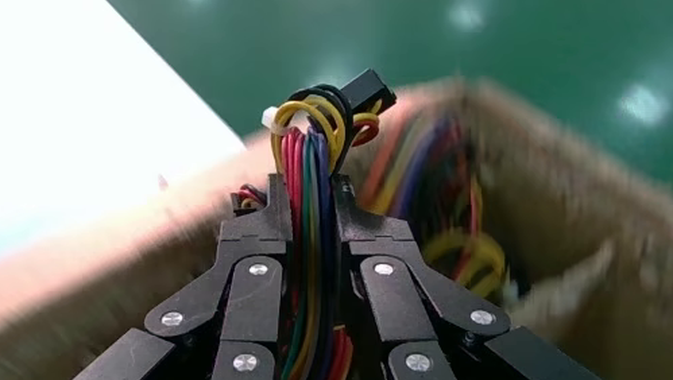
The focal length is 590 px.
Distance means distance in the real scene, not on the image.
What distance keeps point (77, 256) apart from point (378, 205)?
10.3cm

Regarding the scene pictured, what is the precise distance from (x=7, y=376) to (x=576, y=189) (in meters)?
0.210

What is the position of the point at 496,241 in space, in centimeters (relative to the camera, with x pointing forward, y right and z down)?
(26.5, 6.9, 2.3)

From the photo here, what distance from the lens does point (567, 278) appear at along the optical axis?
0.223 meters

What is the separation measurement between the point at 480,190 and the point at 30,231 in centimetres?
41.2

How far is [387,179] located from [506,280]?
0.058 meters

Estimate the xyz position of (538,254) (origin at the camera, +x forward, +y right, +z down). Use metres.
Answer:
(0.252, 0.082, 0.026)

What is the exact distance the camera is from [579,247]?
9.45 inches

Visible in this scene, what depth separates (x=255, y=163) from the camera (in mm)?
225

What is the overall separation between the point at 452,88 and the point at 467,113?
0.043 feet

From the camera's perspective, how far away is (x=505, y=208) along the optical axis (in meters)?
0.257

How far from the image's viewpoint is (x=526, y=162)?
24.6 centimetres

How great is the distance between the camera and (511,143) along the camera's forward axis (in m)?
0.249

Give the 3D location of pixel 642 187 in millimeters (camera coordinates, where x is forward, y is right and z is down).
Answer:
(230, 112, -1)

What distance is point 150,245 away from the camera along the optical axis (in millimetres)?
187

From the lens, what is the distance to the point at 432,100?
251 millimetres

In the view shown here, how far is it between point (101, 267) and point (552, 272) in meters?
0.177

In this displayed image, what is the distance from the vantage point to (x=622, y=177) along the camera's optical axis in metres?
0.233
